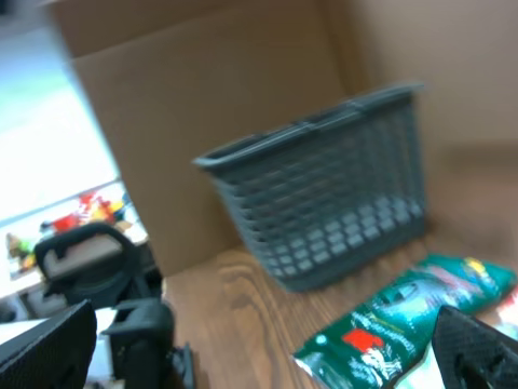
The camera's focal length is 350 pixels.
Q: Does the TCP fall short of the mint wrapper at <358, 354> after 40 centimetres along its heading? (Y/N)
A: N
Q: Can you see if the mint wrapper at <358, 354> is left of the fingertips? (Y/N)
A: N
